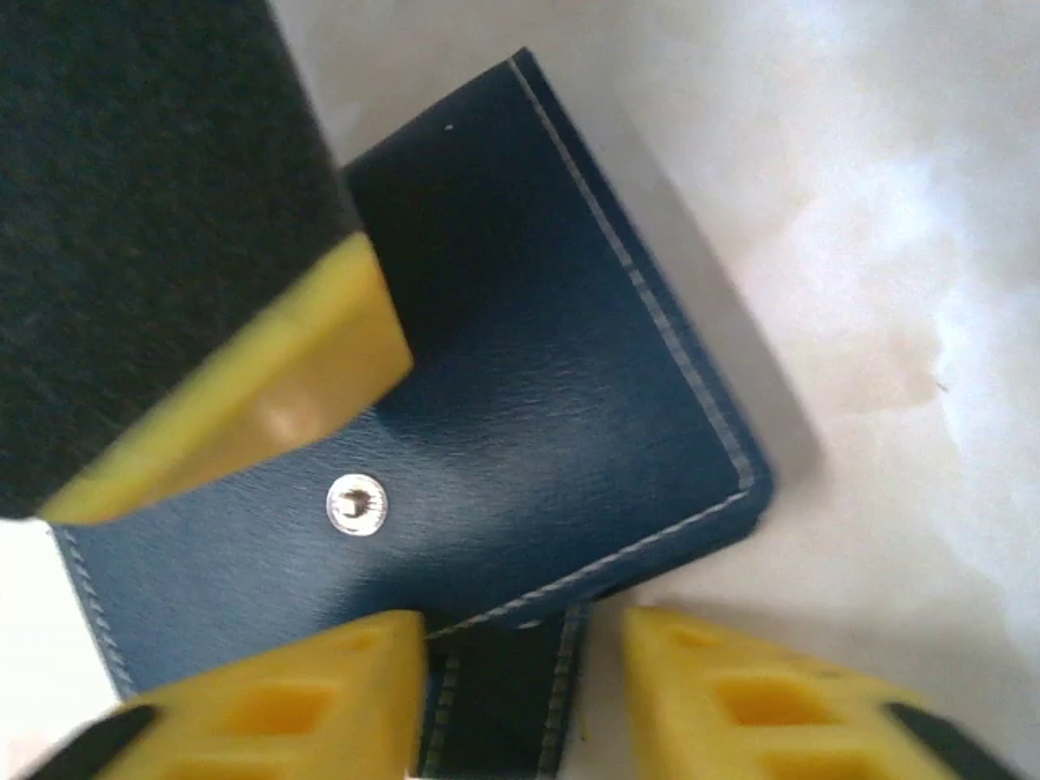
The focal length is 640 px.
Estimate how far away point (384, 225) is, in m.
0.10
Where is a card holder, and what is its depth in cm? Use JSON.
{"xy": [537, 408], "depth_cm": 8.6}
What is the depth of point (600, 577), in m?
0.08
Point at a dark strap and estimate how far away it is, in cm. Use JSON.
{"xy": [506, 701], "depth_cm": 9.1}
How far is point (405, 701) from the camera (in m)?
0.08
